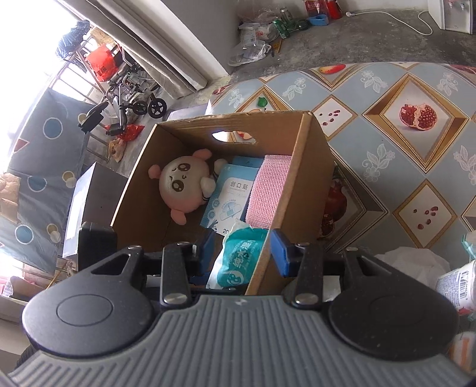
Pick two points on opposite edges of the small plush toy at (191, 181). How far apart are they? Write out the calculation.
Actual size ≈ 12.1 cm
Endpoints: (162, 198), (224, 164)
Apparent size = √((224 − 162)² + (198 − 164)²) = 71 px
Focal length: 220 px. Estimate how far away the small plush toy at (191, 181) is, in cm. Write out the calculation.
Depth = focal length × actual size ÷ apparent size = 220 × 12.1 ÷ 71 = 37.5 cm
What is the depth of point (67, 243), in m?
1.019
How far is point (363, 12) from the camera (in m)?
1.026
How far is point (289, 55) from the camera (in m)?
1.213
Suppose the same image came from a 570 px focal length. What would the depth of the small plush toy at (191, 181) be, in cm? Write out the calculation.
Depth = focal length × actual size ÷ apparent size = 570 × 12.1 ÷ 71 = 97.1 cm
